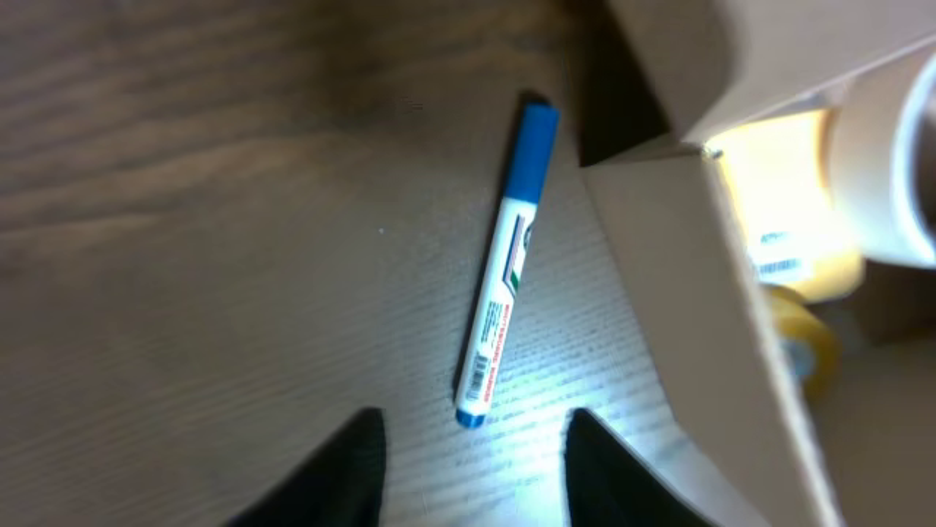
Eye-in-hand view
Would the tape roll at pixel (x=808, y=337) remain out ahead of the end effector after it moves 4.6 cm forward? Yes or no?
Yes
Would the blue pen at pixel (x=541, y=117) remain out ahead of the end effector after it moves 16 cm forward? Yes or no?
No
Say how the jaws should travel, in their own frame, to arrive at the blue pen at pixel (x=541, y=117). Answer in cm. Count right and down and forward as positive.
2.9, -4.1, 12.8
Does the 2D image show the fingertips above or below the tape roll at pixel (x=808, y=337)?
Below
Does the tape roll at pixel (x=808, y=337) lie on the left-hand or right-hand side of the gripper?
right
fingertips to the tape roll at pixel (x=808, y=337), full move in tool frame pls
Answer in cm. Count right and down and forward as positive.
13.7, 3.9, 8.8
